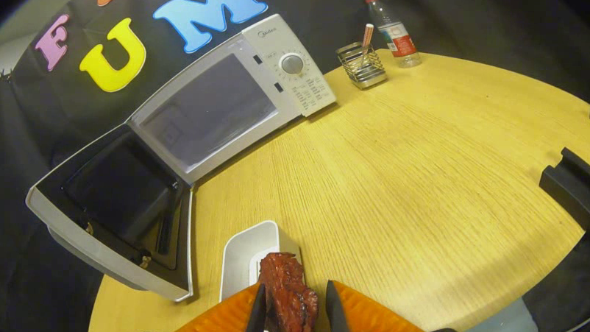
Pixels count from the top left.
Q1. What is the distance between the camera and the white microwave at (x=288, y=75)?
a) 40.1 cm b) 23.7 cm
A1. a

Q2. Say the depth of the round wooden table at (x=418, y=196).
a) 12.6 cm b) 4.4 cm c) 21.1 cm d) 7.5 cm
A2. c

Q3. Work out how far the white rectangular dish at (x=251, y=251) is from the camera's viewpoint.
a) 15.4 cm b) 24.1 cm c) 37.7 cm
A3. b

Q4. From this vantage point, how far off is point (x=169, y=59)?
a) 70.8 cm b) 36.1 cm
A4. a

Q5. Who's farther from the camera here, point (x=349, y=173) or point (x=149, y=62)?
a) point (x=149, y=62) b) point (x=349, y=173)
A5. a

